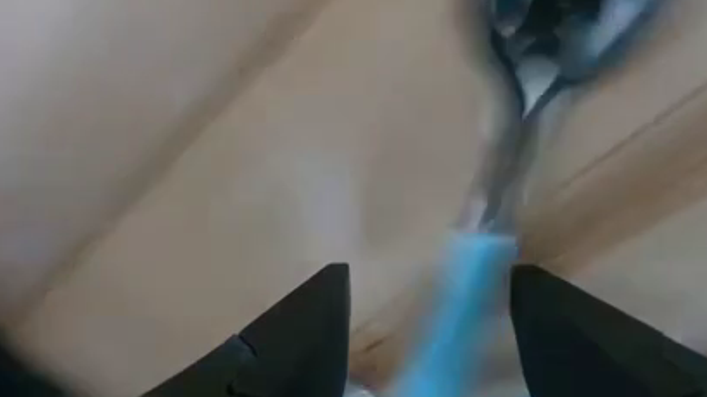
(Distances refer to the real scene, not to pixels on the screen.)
How far from the point at column 78, row 339 is the point at column 35, row 64? Tell me briefly.
=> Roughly 71 mm in a straight line.
The point at column 469, row 4 — depth? Tell me briefly.
=> I'd estimate 89 mm.
Tell me how far into the scene the point at column 78, row 339 sits, measured from the camera. Tell me briefly.
=> The depth is 146 mm.
Which has the larger distance to the camera, the point at column 602, row 59 or the point at column 503, row 351? Tell me briefly.
=> The point at column 503, row 351 is further.
Camera distance of the point at column 638, row 325? Tell me briefly.
=> I'd say 76 mm.
Give me the depth of the point at column 35, row 64. Tell me briefly.
=> 112 mm, roughly.
Range to the point at column 222, row 111? Tell me briefly.
=> Looks like 108 mm.
